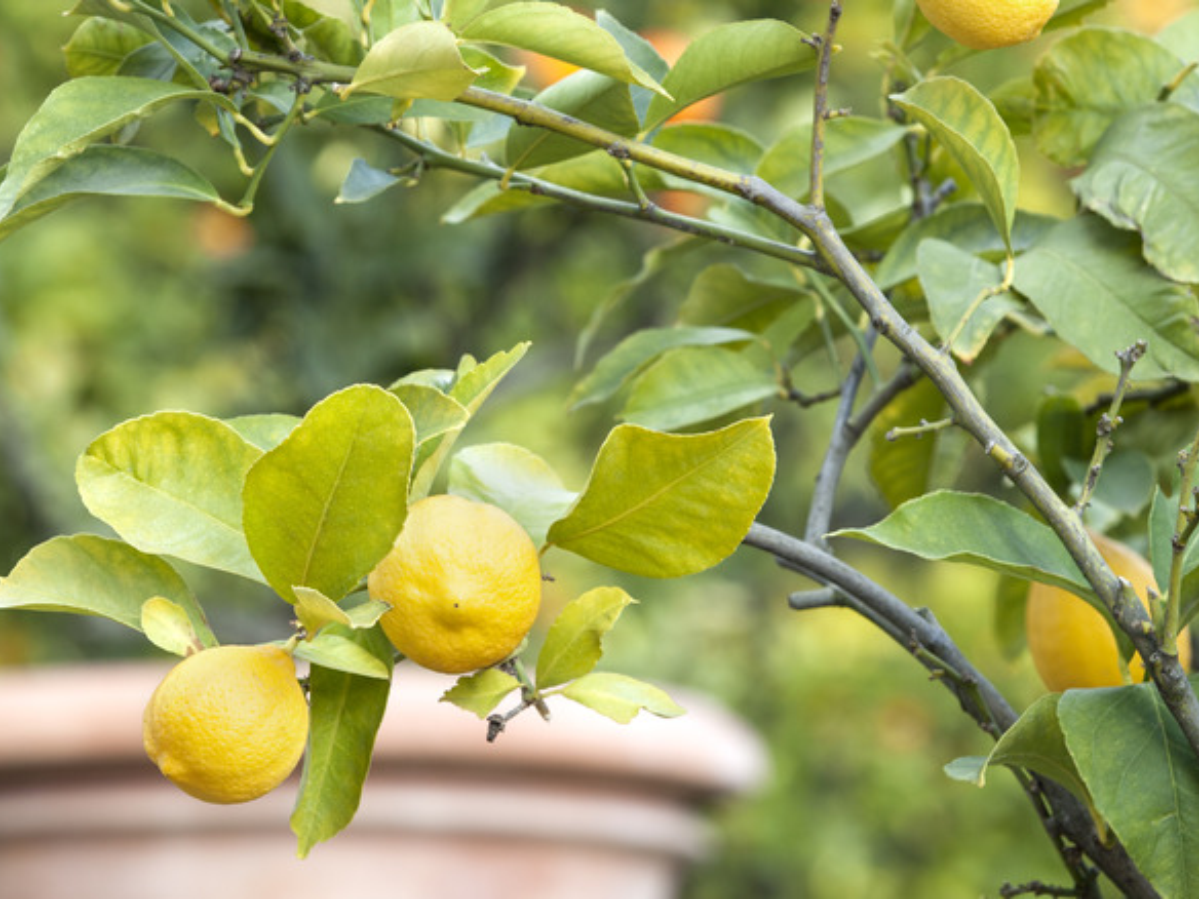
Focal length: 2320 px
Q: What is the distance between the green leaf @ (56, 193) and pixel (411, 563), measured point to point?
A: 18.8 centimeters
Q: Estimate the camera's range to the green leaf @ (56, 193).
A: 81.9 centimeters
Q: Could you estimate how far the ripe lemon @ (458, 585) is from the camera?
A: 75.7 centimeters
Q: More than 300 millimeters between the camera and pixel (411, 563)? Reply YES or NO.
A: YES
